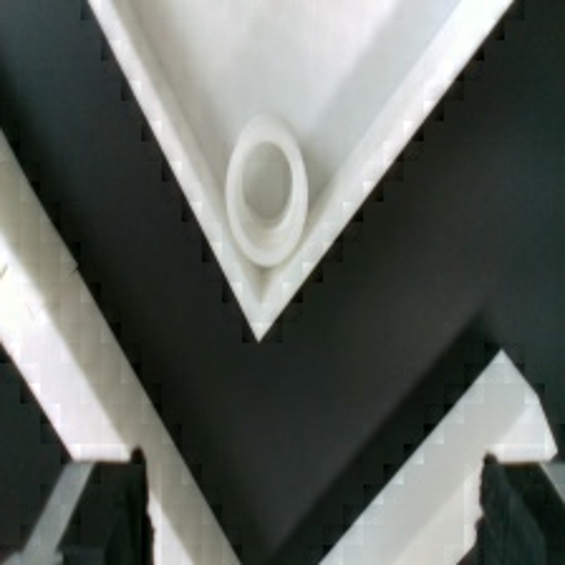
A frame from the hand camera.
the round socket at (268, 195) depth value = 18.5 centimetres.
sensor-to-point (39, 339) distance = 16.5 centimetres.
the slab at (177, 89) distance from viewpoint = 17.5 centimetres.
depth of point (377, 102) = 17.9 centimetres.
point (382, 94) distance from viewpoint = 17.8 centimetres.
distance camera to point (377, 92) = 17.8 centimetres.
